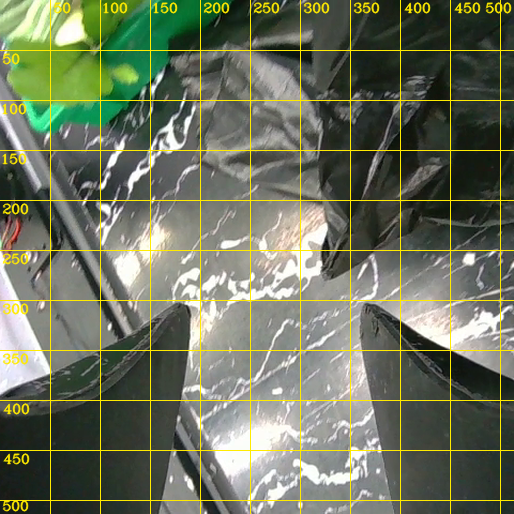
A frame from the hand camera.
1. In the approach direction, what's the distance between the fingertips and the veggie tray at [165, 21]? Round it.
0.23m forward.
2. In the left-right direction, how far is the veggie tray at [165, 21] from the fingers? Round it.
Approximately 0.08m to the left.
